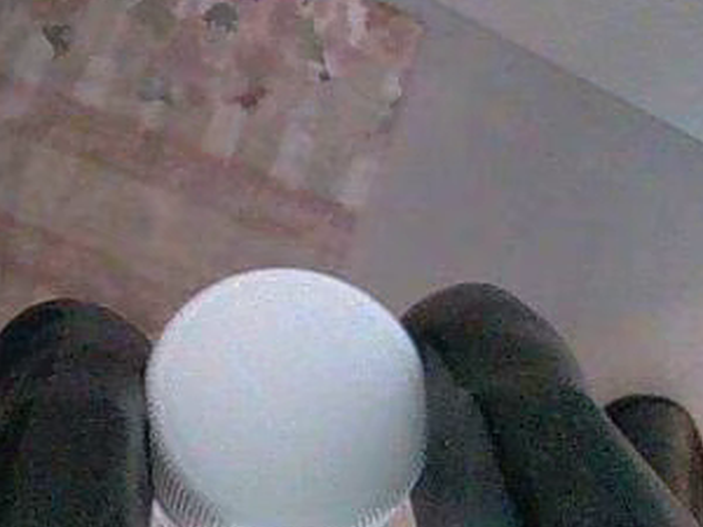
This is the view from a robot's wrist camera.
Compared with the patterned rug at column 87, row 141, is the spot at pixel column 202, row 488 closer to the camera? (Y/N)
Y
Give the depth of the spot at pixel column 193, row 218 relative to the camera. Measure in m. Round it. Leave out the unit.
0.68
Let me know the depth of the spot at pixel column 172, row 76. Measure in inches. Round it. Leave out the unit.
27
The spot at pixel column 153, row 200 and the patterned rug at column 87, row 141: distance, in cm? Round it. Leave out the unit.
7
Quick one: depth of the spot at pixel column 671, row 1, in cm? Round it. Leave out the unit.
52
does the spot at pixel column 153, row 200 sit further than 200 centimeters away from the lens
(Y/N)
N
